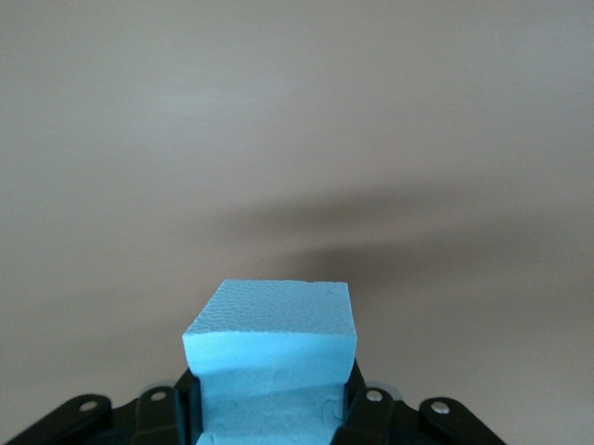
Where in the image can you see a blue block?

(272,358)

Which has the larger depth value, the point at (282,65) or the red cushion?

Not in this picture

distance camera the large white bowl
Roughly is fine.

Large white bowl not found

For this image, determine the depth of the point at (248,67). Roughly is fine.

About 12 in

